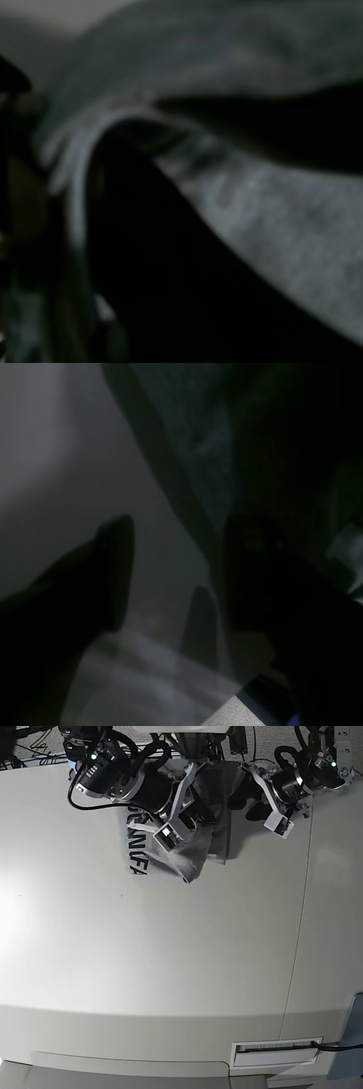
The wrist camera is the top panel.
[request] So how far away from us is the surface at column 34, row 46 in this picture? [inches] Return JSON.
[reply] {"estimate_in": 11}
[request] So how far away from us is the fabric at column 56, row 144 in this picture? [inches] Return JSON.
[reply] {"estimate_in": 3}
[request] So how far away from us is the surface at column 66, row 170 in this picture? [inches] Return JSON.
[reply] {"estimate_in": 3}
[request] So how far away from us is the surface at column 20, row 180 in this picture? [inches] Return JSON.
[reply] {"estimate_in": 3}
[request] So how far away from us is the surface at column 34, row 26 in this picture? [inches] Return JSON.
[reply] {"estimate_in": 11}
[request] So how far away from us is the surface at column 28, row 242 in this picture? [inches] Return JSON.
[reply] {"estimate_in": 3}
